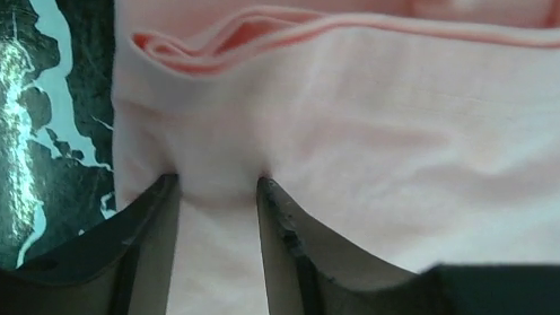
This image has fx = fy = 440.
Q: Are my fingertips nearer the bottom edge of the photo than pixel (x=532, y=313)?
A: No.
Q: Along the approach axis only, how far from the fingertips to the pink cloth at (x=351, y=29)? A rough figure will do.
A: Approx. 3 cm.
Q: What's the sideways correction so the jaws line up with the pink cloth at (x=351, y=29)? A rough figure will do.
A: About 4 cm right, I think.
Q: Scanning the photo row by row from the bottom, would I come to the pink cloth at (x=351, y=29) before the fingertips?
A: No.
